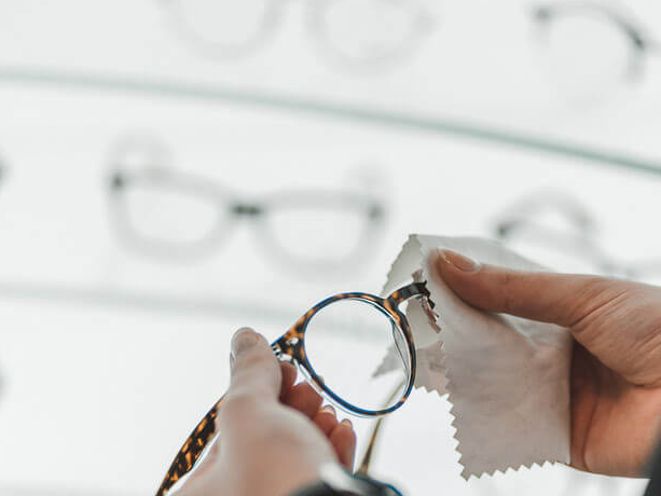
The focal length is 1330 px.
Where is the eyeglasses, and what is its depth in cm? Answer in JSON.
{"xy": [333, 367], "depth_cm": 55.0}
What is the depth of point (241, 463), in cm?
40.3
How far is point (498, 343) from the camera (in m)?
0.544
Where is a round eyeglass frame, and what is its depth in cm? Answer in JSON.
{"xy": [299, 359], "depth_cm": 53.6}
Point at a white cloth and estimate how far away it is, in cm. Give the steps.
Position in the image: (490, 362)
Opposite edges: (421, 235), (541, 464)
Span in pixels = sqrt((541 - 421)^2 + (464 - 235)^2) = 259 px
Real span ≈ 10.6 cm
Depth = focal length * real span / span in pixels = 1330 * 10.6 / 259 = 54.4 cm
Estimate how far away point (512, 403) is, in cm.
54.7
